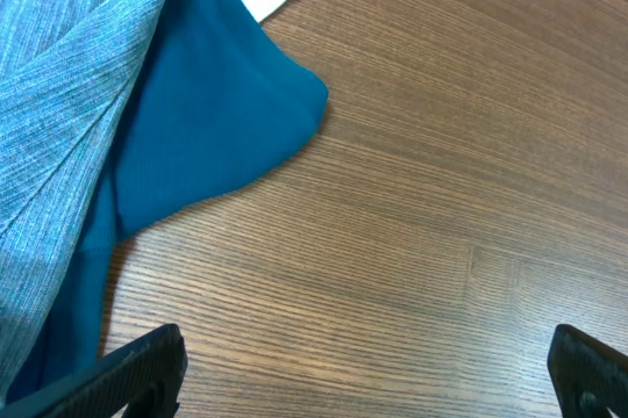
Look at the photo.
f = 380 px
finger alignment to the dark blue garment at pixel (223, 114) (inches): left 3.1, up 1.2
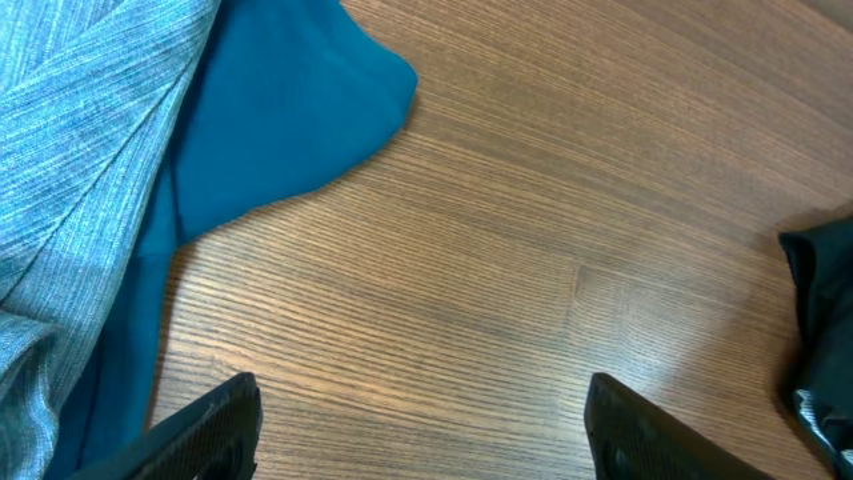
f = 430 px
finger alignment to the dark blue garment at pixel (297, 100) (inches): left 2.3, up 1.7
